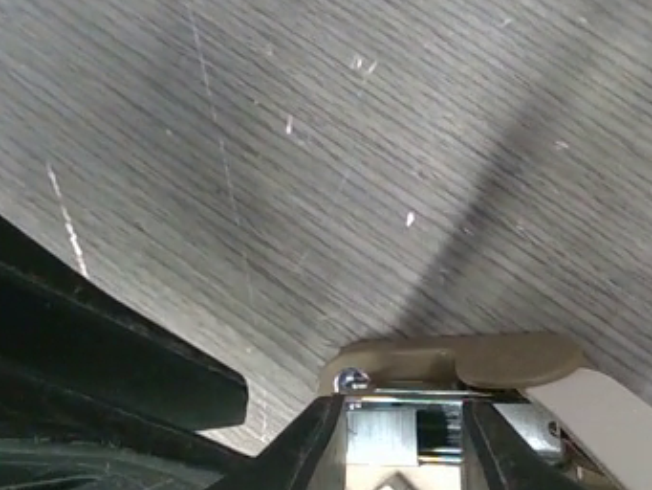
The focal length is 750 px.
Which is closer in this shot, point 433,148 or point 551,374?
point 551,374

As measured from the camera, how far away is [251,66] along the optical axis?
0.176 meters

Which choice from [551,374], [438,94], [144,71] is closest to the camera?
[551,374]

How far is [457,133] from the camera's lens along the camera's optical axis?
6.22 inches

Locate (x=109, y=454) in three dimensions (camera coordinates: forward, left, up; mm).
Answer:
(135, 38, -37)

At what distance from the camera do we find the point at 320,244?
0.179 m

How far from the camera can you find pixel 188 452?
0.471 ft

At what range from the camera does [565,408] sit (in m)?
0.127

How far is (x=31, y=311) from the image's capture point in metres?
0.137

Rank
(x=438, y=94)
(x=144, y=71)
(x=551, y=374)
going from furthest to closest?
(x=144, y=71), (x=438, y=94), (x=551, y=374)

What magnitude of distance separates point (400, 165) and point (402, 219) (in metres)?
0.012

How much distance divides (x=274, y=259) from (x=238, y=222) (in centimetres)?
1.3

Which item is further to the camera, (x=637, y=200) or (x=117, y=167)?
(x=117, y=167)

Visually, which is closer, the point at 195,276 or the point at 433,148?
the point at 433,148

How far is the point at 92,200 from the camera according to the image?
20.6 centimetres

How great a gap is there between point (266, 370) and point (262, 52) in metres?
0.078

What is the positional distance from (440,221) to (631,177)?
0.135 ft

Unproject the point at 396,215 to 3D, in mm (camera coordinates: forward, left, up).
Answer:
(169, -16, 6)

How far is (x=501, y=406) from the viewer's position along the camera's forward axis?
14.2cm

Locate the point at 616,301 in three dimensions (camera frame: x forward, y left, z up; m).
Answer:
(0.151, -0.061, -0.012)

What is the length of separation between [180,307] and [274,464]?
0.103 m

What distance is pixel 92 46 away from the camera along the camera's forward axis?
0.636 feet

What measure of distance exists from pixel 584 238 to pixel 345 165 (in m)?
0.055
